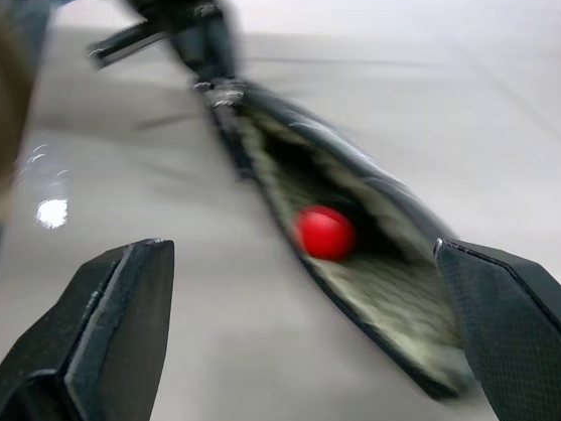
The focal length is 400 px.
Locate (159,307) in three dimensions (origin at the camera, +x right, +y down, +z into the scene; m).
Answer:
(-0.026, 0.021, 0.084)

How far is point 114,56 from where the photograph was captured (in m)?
0.231

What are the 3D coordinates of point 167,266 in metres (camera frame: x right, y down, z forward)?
(-0.026, 0.013, 0.092)

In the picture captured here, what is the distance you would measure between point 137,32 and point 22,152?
11.6 centimetres

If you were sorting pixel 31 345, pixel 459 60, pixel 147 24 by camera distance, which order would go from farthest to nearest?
1. pixel 459 60
2. pixel 147 24
3. pixel 31 345

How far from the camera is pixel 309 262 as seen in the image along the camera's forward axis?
197 millimetres

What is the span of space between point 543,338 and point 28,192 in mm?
259

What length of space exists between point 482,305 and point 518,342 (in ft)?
0.040

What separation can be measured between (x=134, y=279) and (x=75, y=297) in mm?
10

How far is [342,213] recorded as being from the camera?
20.3cm

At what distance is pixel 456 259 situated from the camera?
0.095 m

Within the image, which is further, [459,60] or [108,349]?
[459,60]

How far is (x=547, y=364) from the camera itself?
0.065 meters

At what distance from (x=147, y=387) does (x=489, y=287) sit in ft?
0.229

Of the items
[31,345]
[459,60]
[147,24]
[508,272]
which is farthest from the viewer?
[459,60]

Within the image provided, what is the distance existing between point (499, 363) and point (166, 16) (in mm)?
222

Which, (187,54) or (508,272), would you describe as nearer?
(508,272)

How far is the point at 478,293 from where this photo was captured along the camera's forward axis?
0.279ft

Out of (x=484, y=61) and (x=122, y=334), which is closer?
(x=122, y=334)

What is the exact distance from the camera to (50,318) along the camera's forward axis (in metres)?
0.060

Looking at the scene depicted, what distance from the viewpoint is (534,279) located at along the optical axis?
0.242 ft

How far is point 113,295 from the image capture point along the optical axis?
64 millimetres

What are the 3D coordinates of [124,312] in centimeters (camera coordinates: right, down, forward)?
(-2.5, 1.7, 6.3)
